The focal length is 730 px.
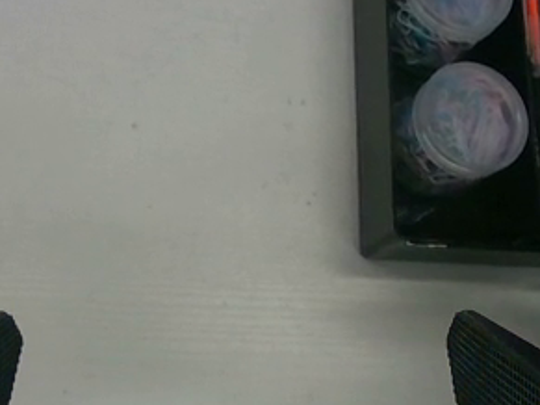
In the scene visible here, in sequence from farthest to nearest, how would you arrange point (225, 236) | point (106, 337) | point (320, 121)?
1. point (320, 121)
2. point (225, 236)
3. point (106, 337)

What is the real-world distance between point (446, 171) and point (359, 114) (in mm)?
63

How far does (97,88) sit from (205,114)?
0.058 metres

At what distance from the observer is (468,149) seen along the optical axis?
0.366 meters

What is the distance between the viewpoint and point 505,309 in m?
0.400

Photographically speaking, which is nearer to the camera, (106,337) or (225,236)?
(106,337)

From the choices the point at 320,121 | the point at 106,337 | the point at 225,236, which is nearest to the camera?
the point at 106,337

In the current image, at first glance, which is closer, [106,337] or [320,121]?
[106,337]

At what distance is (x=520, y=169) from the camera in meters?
0.383

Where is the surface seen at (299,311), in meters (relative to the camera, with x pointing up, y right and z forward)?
(-0.057, 0.015, 0.376)

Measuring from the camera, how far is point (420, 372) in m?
0.380

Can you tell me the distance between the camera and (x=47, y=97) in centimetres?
37.9

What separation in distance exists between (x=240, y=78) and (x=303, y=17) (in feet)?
0.182

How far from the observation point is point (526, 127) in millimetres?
373

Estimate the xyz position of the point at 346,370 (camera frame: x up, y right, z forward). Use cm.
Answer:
(-8.7, 3.9, 37.2)

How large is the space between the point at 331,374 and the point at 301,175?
107 mm

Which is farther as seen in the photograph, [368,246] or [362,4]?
[362,4]

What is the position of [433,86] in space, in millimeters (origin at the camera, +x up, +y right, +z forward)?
(58, 82, 368)

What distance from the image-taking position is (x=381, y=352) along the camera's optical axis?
0.379 m

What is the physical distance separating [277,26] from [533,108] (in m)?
0.148

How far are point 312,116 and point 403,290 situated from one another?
0.356 ft

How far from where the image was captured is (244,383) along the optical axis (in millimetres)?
360

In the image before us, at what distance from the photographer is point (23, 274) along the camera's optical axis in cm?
35.2
